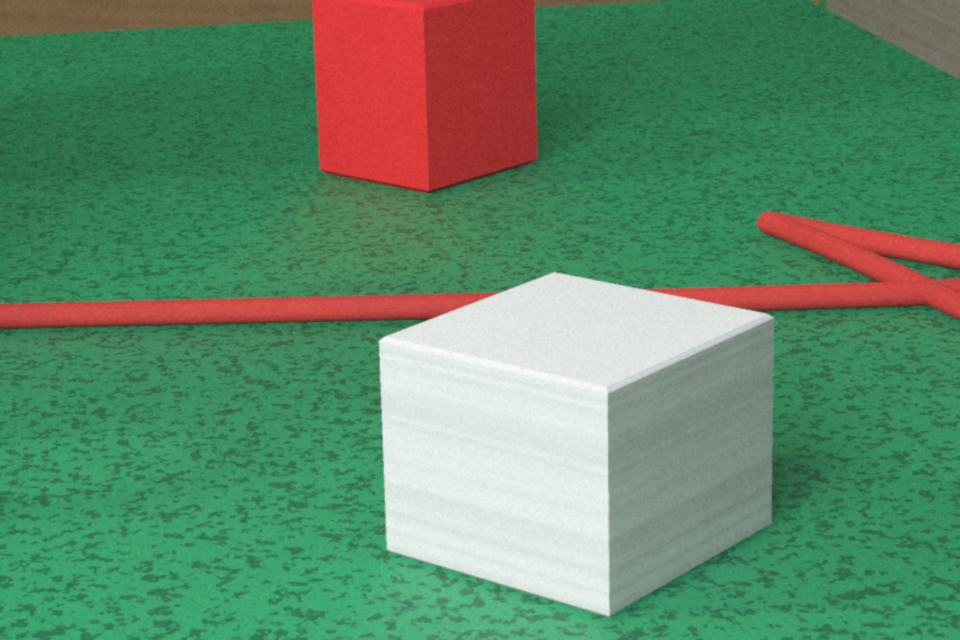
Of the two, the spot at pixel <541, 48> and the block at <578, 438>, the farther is the spot at pixel <541, 48>.
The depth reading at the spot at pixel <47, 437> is 42.1 cm.
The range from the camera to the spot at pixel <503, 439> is 34.6 cm.
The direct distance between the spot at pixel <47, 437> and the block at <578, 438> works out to 12.3 cm.
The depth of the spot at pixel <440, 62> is 57.4 cm.
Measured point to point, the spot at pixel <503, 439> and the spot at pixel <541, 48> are 42.4 cm apart.
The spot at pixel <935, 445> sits 40.6 cm from the camera.
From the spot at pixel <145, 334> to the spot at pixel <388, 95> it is 12.6 cm.
